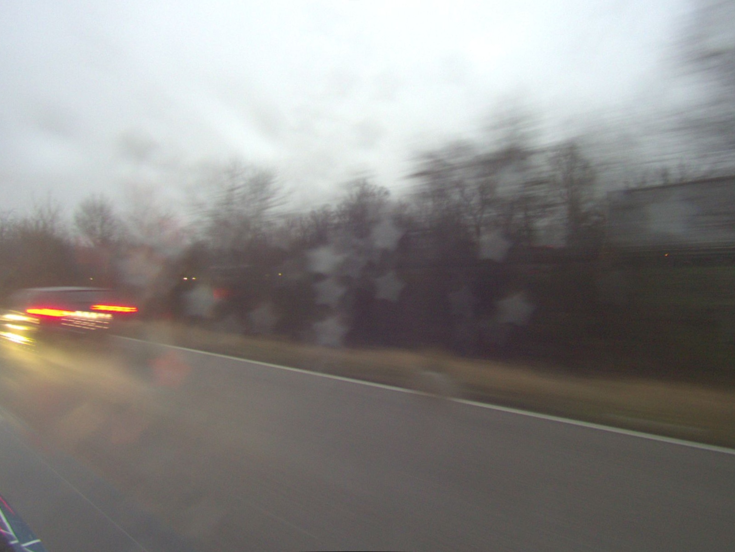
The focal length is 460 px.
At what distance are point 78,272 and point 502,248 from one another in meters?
29.8

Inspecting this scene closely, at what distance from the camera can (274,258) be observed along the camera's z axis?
14702mm

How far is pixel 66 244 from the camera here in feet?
105

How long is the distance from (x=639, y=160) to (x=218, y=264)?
49.4 feet

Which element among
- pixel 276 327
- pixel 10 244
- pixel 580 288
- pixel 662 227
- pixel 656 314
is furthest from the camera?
pixel 10 244

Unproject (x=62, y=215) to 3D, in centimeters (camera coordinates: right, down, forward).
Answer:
(-2205, -422, 3261)

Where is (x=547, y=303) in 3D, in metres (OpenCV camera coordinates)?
(3.77, 0.56, 9.70)

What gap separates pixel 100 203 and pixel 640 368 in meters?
36.7

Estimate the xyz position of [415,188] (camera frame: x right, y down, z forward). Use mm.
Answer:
(1528, -2727, 14798)

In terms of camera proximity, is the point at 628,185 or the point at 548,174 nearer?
the point at 628,185

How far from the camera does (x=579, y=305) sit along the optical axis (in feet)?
28.7

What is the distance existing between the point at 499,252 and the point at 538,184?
5.42ft

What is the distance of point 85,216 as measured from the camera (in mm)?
32288

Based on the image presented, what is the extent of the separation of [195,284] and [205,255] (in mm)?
1823

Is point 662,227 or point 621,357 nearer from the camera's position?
point 621,357

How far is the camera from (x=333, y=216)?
1403cm

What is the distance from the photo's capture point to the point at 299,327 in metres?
14.4

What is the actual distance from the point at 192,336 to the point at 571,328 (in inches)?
354

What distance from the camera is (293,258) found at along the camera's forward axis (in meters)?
14.3

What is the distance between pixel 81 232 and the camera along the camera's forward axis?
33.3 metres

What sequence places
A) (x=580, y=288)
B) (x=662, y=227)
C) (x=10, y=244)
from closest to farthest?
(x=580, y=288), (x=662, y=227), (x=10, y=244)

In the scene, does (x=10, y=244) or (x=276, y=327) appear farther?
(x=10, y=244)

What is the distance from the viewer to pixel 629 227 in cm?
869
